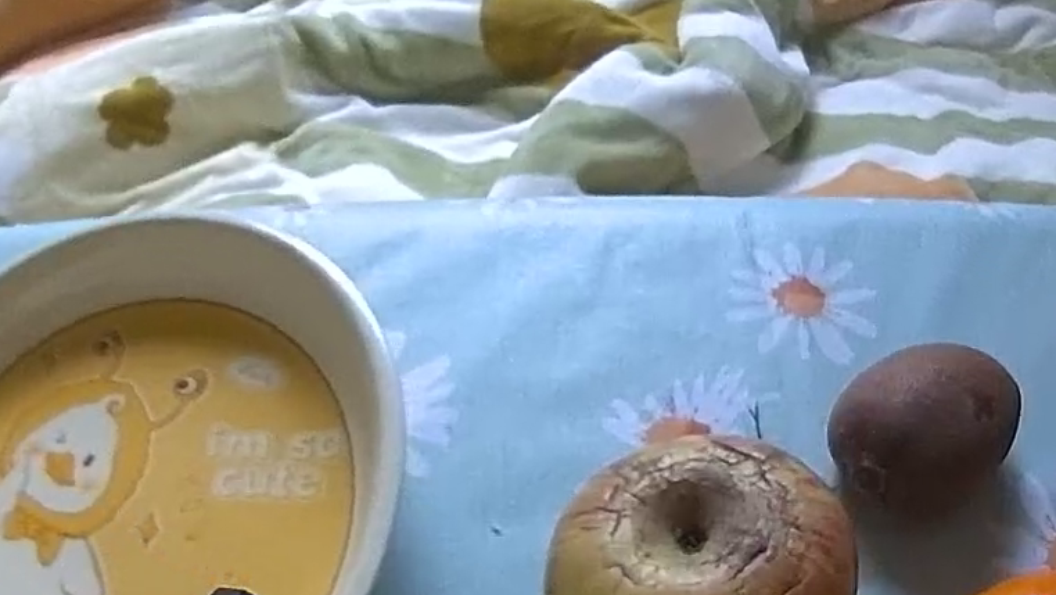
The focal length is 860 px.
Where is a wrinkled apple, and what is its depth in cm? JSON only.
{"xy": [700, 587], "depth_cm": 16.9}
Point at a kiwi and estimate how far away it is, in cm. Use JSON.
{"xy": [920, 423], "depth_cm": 23.0}
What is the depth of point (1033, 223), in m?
0.34
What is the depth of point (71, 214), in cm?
55.8
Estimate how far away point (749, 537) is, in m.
0.18
